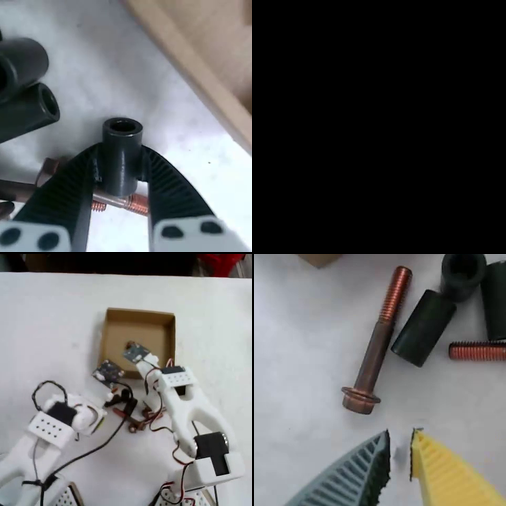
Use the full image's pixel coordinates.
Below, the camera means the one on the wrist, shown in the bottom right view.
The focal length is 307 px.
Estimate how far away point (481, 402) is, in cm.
15.8
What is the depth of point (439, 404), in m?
0.16
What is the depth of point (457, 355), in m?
0.15
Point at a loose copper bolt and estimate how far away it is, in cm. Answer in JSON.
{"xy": [377, 345], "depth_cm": 15.1}
